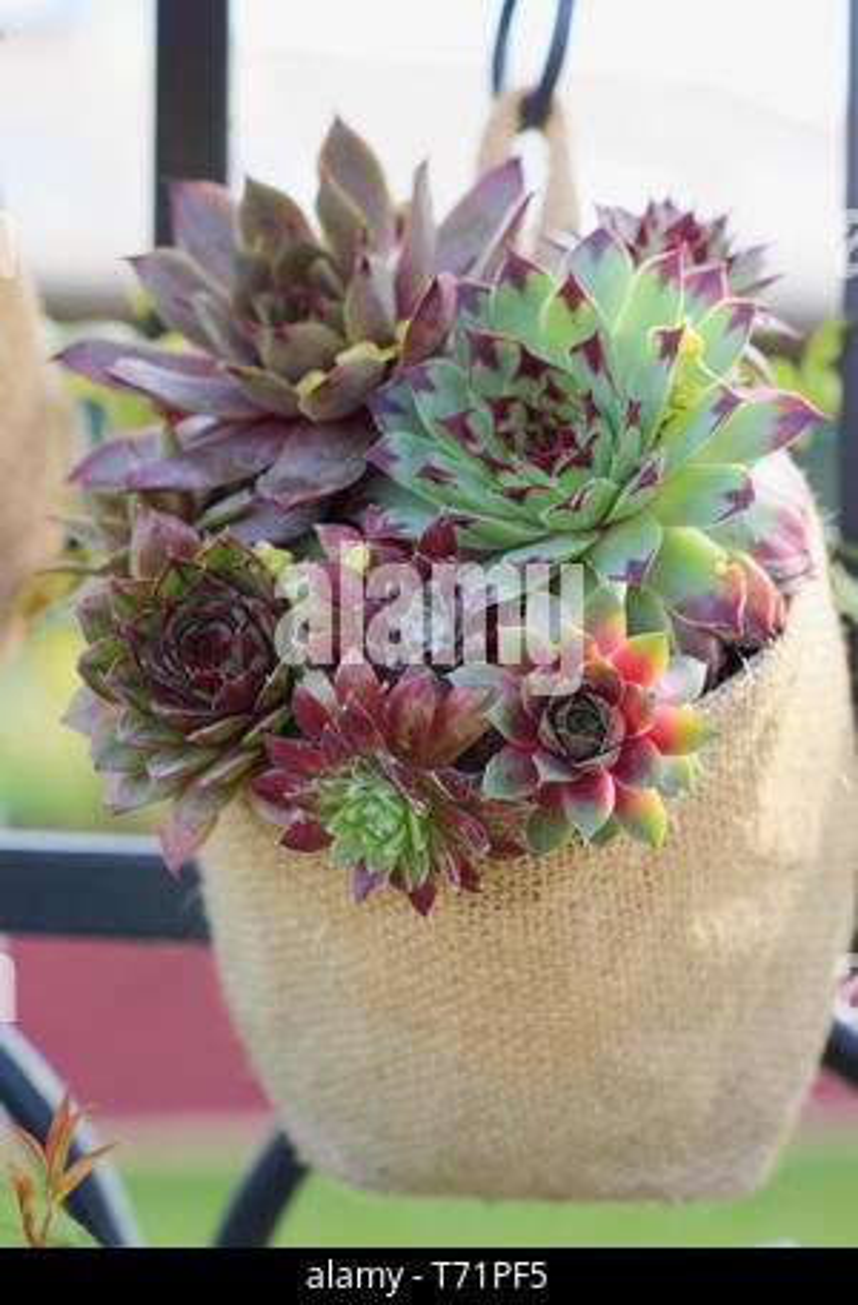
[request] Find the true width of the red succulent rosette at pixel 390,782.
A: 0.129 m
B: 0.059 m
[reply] B
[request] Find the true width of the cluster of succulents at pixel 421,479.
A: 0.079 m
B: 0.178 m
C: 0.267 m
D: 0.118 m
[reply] B
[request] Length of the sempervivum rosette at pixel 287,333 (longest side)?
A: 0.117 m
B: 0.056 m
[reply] A
